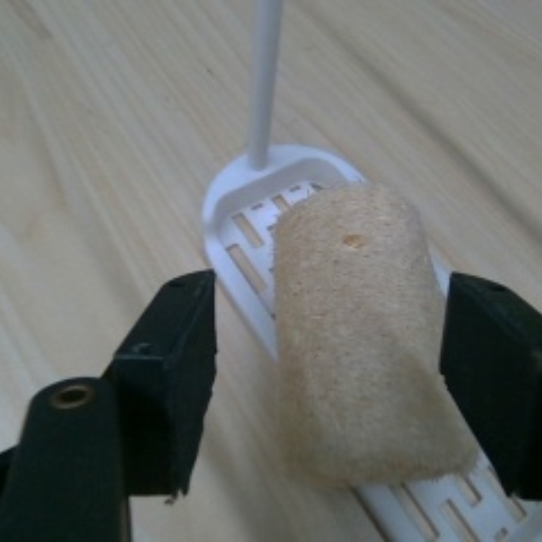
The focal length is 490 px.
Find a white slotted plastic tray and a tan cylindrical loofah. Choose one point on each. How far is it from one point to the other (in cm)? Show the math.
White slotted plastic tray: at (457, 506), depth ≈ 15.0 cm
Tan cylindrical loofah: at (373, 427), depth ≈ 12.2 cm
Difference across the image ≈ 4.5 cm
Depth difference = 15.0 - 12.2 = 2.8 cm
Distance = sqrt(difference across the image^2 + depth difference^2) = sqrt(4.5^2 + 2.8^2) = 5.3 cm
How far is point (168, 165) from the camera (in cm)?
20.2
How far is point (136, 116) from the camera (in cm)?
21.3
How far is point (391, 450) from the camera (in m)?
0.121
